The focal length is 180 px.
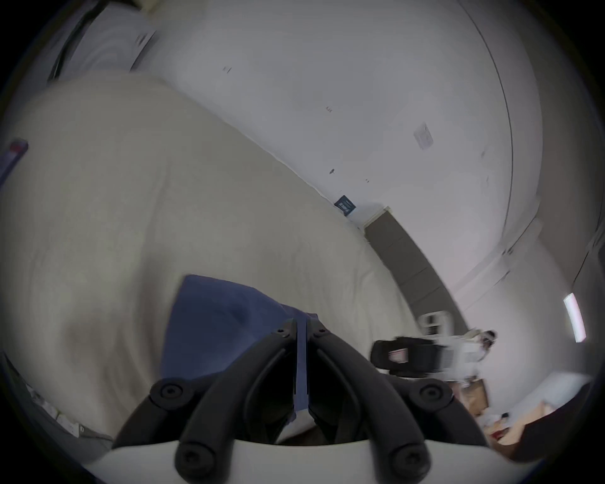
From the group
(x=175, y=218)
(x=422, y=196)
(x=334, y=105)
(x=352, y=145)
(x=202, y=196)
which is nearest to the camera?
(x=175, y=218)

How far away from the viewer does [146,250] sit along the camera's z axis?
0.520 feet

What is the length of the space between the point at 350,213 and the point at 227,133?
3.751ft

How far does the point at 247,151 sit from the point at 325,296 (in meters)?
0.606

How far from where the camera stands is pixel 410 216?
1557mm

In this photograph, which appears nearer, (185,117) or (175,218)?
(175,218)

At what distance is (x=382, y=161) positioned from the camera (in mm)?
1178

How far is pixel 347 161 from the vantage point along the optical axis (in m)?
1.155

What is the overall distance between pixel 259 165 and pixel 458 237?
2315mm

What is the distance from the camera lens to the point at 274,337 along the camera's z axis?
0.085 meters

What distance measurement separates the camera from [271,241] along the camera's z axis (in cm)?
38.9

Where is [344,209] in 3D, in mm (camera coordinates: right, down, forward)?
(341, -275, 1431)

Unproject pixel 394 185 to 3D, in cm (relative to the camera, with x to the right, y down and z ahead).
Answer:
(76.7, -48.2, 132.2)

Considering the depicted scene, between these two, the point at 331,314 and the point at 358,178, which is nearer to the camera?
the point at 331,314

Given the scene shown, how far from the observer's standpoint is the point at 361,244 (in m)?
1.221

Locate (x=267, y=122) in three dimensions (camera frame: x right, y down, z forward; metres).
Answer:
(-0.214, -0.729, 0.914)

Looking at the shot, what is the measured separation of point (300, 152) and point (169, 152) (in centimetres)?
94.2

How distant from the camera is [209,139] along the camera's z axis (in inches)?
17.28

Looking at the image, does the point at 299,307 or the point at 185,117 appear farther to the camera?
the point at 185,117

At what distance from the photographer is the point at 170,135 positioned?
292 millimetres

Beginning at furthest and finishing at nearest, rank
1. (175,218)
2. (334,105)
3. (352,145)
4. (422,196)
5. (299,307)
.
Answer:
(422,196) → (352,145) → (334,105) → (299,307) → (175,218)

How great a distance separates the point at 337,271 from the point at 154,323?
541 mm

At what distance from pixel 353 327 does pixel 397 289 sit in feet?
2.493
